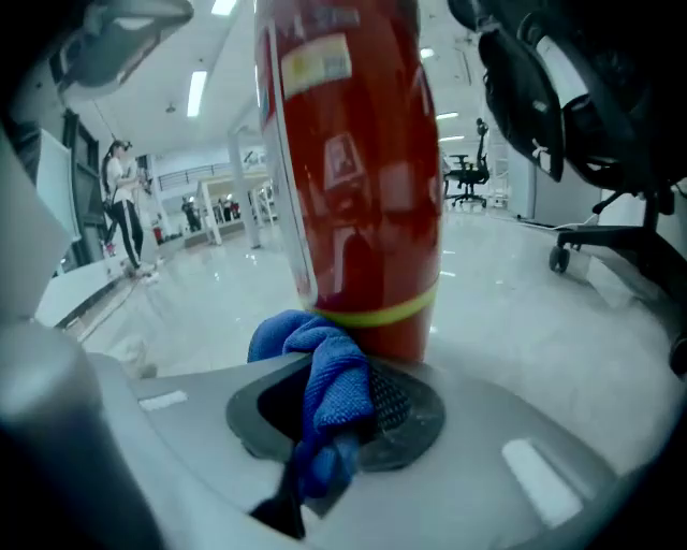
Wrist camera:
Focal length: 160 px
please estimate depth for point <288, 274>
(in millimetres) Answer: 460 mm or so.
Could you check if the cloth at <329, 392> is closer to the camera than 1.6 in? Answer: No.
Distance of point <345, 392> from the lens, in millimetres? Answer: 64 mm.
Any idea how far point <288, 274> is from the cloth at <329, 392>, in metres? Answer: roughly 0.423 m
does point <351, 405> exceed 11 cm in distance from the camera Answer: No.
